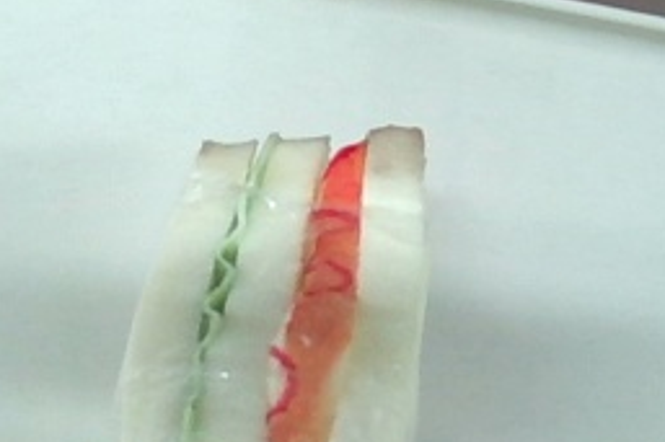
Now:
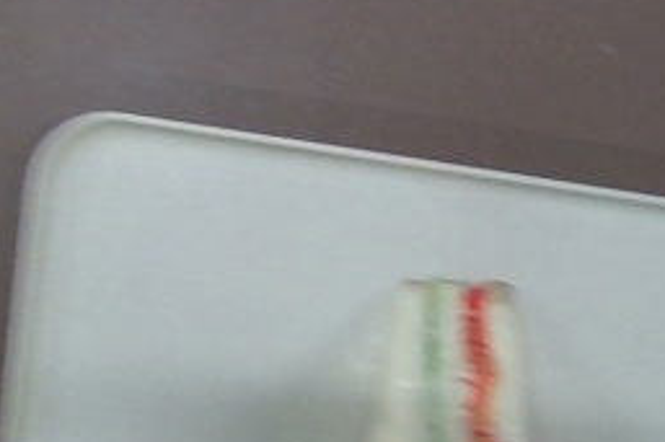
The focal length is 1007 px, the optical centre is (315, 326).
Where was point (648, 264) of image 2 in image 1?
out of view
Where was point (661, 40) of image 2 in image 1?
out of view
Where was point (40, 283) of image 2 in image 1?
out of view
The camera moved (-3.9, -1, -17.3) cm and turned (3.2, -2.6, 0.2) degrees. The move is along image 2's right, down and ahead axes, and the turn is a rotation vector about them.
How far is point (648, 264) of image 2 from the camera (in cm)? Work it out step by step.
In image 1: out of view, so can't triangulate
Depth ≈ 44.4 cm
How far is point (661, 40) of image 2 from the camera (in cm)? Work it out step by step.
In image 1: out of view, so can't triangulate
Depth ≈ 43.4 cm
